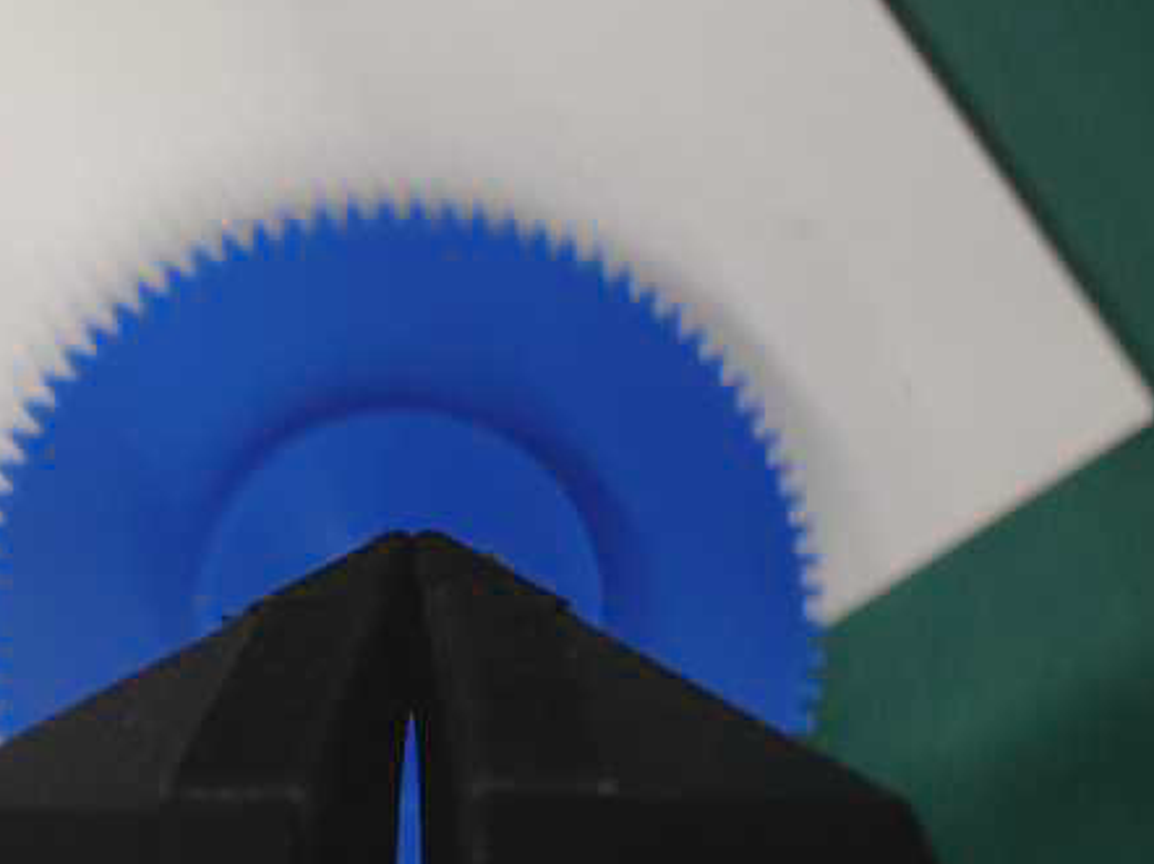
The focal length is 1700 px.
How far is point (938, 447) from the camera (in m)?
0.27
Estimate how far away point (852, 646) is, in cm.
26.6
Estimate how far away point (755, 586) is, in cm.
25.3
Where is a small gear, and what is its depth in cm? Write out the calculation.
Location: (377, 408)
Edges: (1, 473), (776, 463)
Size in the image = √((776 − 1)² + (473 − 463)²) = 775 px
Actual size ≈ 11.7 cm
Distance from the camera = focal length × actual size ÷ size in the image = 1700 × 11.7 ÷ 775 = 25.7 cm
